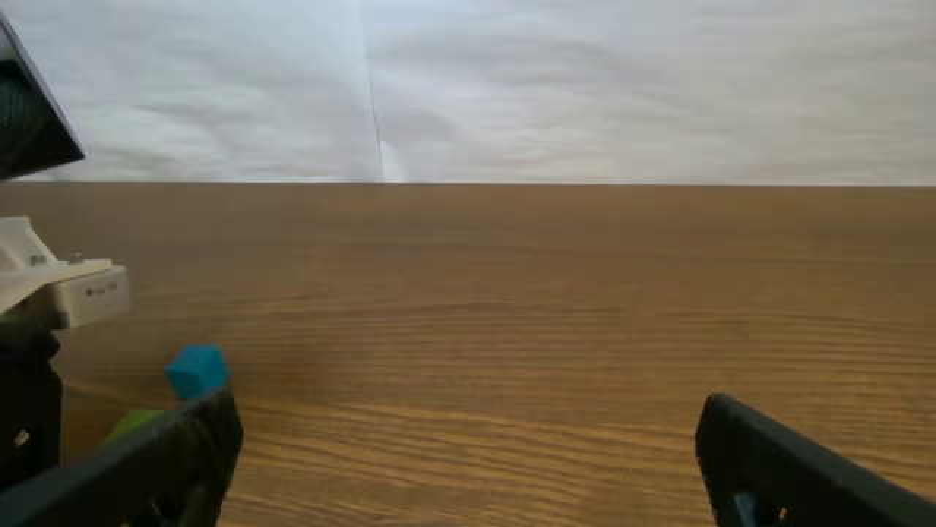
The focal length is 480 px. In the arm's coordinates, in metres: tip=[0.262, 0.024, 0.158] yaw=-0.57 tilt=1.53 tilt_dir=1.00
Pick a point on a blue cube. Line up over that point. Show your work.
Blue cube: pixel (196, 371)
Spot straight below the gripper: below the image
Error right in the image ≈ -0.199 m
Error up in the image ≈ 0.173 m
Image right, in the arm's axes = (cos(yaw), sin(yaw)) = (cos(-0.57), sin(-0.57)) = (0.842, -0.540)
Image up, in the arm's axes = (-sin(yaw), cos(yaw)) = (0.540, 0.842)
Move = error right × image right + error up × image up = -0.199 × (0.842, -0.540) + 0.173 × (0.540, 0.842) = (-0.074, 0.253) m
Goal = tip + move = (0.262, 0.024) + (-0.074, 0.253) = (0.188, 0.277) m
Length of the move = √((-0.074)² + 0.253²) = 0.264 m
Already lined up (within 0.02 m)? 0.264 ≥ 0.02, so no
